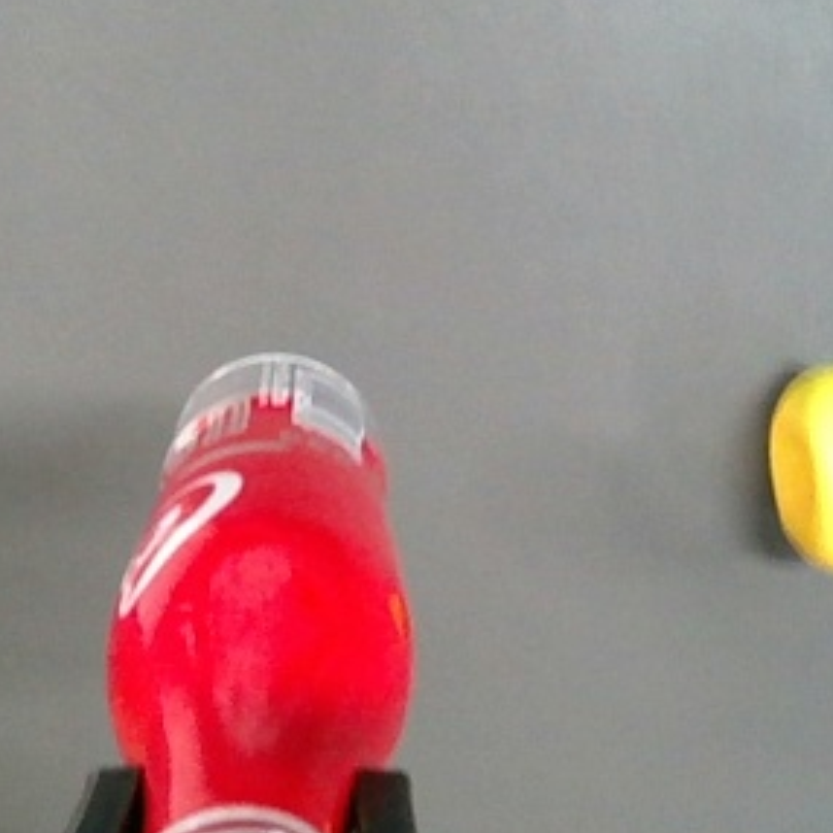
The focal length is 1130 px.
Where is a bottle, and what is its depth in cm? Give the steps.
Location: (263, 650)
Edges: (120, 741), (394, 741)
Size in the image = 394 - 120 = 274 px
Actual size: about 3.8 cm
Distance from the camera = focal length * actual size / size in the image = 1130 * 3.8 / 274 = 15.7 cm
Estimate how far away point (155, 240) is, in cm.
47.5
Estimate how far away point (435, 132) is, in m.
0.47
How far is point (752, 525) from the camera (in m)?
0.51
